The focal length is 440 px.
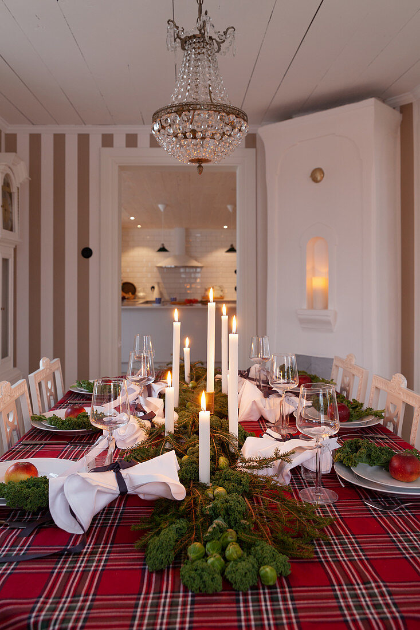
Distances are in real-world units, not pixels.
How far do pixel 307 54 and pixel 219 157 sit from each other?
1.14 metres

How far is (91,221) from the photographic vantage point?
11.7 feet

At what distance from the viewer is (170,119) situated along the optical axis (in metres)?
1.57

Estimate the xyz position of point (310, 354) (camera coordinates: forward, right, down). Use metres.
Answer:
(3.22, 0.73, 0.29)

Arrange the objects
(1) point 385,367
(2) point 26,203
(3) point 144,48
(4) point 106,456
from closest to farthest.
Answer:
(4) point 106,456, (3) point 144,48, (1) point 385,367, (2) point 26,203

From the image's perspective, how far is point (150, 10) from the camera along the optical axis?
2.00 m

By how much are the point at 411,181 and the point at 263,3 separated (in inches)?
63.4

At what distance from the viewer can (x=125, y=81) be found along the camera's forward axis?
2746 millimetres

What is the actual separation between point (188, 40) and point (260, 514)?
5.55ft

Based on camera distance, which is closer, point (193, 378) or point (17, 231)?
point (193, 378)

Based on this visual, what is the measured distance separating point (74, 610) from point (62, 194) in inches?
132

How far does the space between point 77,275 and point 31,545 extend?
9.68 feet

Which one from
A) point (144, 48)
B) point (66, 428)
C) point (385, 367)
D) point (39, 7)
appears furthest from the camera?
point (385, 367)

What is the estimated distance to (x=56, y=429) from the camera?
146 cm

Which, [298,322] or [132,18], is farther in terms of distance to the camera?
[298,322]

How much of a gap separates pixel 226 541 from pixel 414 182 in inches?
114

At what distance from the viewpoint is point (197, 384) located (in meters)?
1.91

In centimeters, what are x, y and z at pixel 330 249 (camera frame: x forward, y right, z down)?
(312, 85, -46)

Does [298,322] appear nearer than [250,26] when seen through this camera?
No

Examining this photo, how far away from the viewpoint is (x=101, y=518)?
92cm

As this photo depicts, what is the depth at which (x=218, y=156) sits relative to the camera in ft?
5.74

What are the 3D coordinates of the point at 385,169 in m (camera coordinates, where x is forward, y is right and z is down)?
(2.95, 1.16, -0.97)

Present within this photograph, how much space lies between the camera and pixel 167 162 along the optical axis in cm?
354
